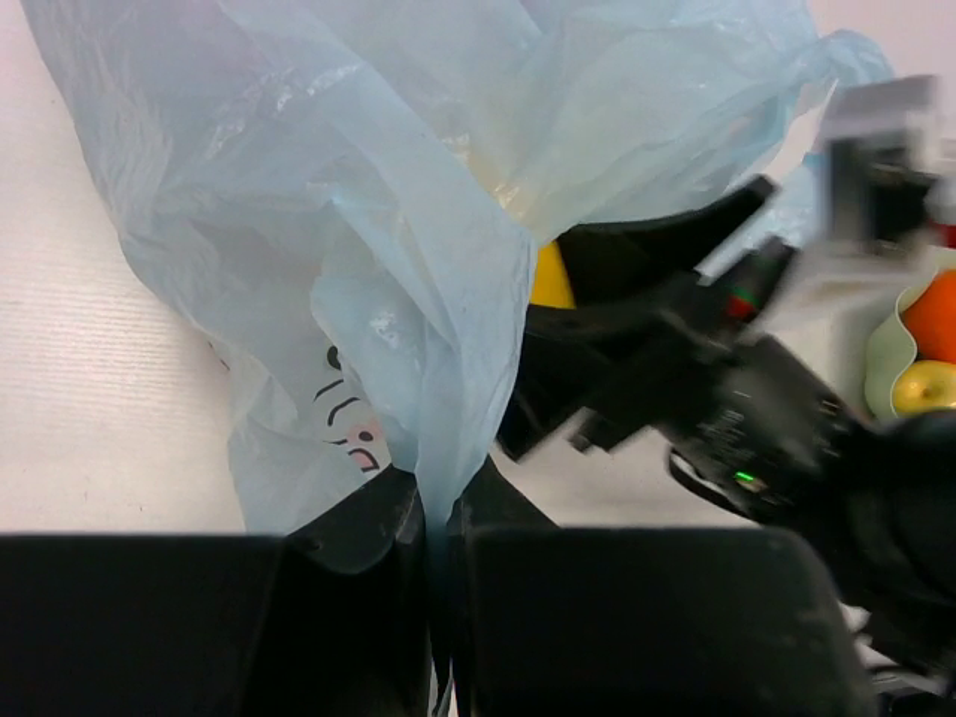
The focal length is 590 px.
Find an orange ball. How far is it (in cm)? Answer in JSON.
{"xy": [931, 317], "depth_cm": 45.6}
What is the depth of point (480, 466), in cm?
10.9
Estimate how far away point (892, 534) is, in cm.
17.2
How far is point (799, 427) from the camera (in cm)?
19.3
